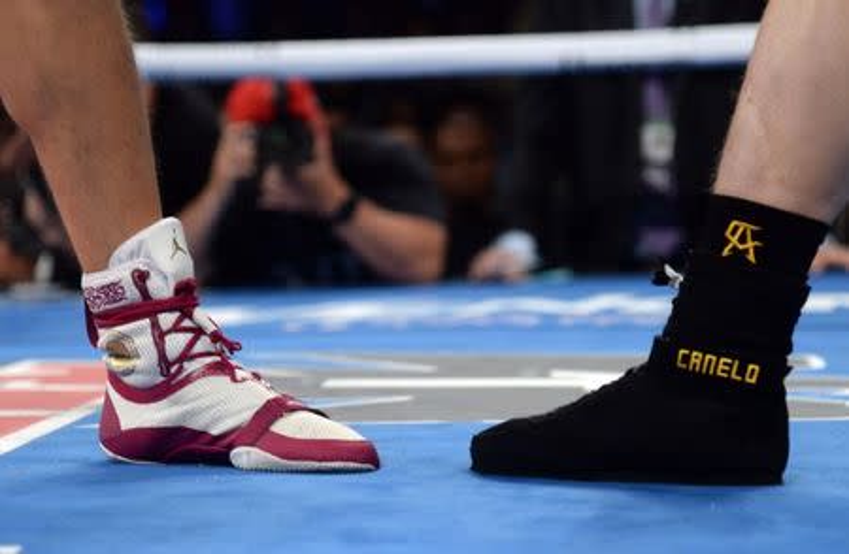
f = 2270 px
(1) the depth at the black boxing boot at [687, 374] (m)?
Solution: 1.979
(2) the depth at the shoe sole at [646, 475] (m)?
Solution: 1.982
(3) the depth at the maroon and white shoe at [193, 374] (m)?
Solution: 2.125
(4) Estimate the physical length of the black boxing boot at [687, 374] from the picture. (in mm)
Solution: 300
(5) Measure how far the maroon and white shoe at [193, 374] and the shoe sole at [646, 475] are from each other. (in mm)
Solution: 441
